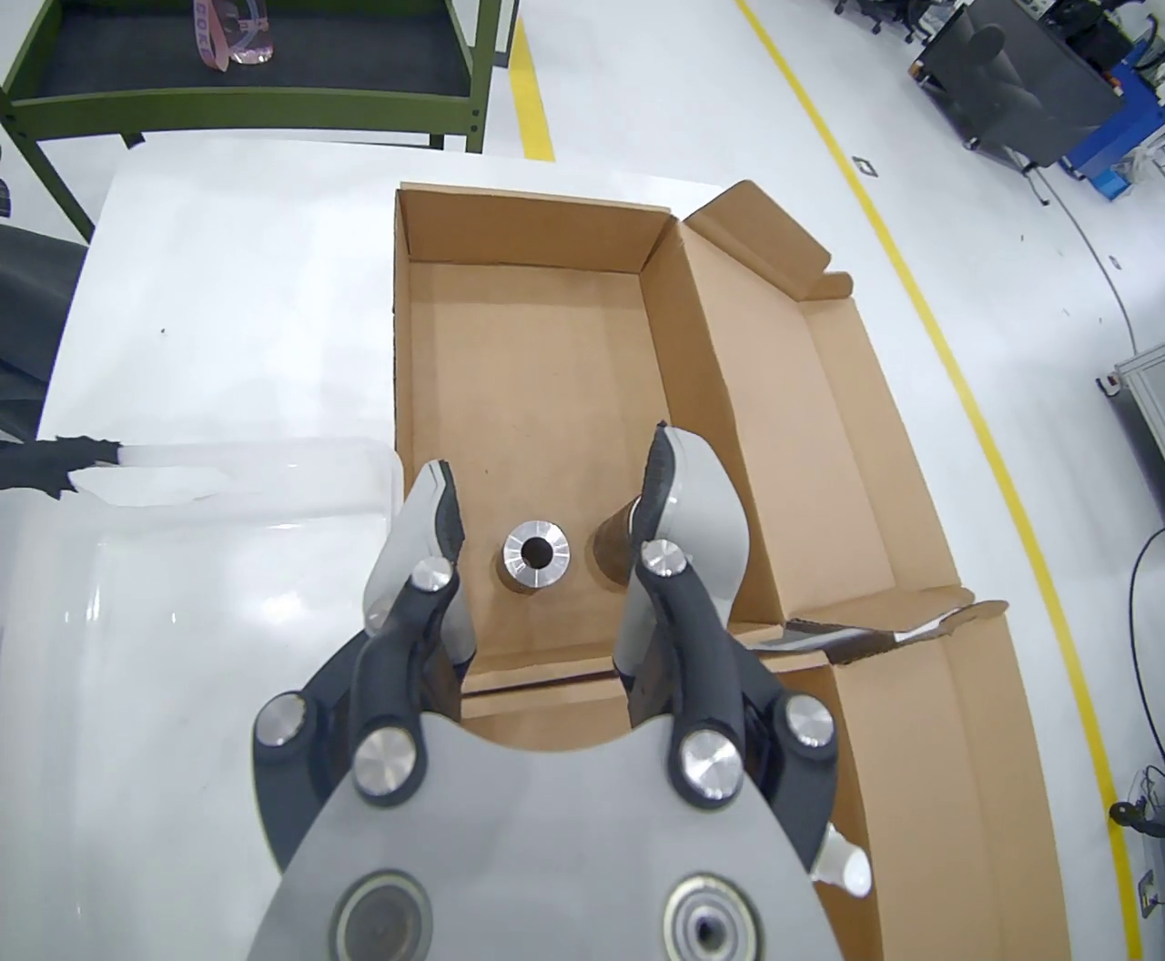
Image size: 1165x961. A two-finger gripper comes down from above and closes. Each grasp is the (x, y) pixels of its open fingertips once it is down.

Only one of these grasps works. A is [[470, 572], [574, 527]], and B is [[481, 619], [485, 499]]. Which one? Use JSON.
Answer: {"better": "A", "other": "slips"}

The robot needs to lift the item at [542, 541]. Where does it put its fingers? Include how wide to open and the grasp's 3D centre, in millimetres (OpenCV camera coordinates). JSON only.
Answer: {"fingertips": [[499, 524], [560, 596]], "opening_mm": 59, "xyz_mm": [-24, 59, 272]}

